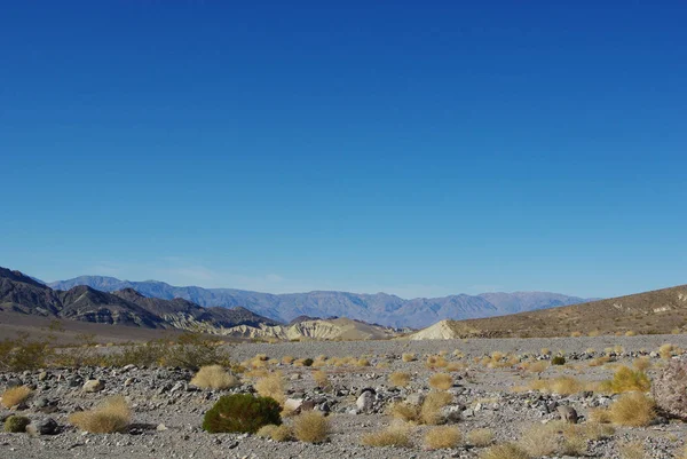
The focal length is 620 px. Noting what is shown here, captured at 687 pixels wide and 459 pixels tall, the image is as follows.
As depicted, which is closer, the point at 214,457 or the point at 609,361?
the point at 214,457

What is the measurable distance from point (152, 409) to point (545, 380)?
12540mm

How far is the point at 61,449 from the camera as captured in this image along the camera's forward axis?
1230 centimetres

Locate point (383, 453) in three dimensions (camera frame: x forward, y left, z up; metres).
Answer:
(11.16, -0.72, -4.07)

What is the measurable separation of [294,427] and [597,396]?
8542 millimetres

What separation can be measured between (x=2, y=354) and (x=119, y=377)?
7085 mm

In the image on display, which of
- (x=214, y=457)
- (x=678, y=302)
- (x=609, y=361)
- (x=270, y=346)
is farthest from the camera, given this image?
(x=678, y=302)

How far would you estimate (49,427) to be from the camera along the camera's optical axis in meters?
13.8

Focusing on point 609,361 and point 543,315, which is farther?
point 543,315

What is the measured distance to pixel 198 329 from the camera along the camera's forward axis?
2917cm

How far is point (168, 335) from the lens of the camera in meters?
31.1

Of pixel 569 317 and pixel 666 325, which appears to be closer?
pixel 666 325

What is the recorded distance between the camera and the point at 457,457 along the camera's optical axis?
1072cm

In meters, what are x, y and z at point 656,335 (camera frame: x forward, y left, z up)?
(41.94, -21.32, -7.25)

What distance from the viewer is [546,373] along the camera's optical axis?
83.5 ft

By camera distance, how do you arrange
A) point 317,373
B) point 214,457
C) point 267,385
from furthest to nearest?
point 317,373, point 267,385, point 214,457

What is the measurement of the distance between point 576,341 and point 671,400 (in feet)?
96.6

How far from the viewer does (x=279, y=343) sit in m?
47.4

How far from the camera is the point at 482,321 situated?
2479 inches

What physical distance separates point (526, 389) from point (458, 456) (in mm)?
9835

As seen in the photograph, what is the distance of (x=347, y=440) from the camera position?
41.7 ft

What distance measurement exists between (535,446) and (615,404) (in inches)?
158

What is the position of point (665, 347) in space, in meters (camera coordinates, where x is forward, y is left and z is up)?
(30.94, -16.19, -5.92)
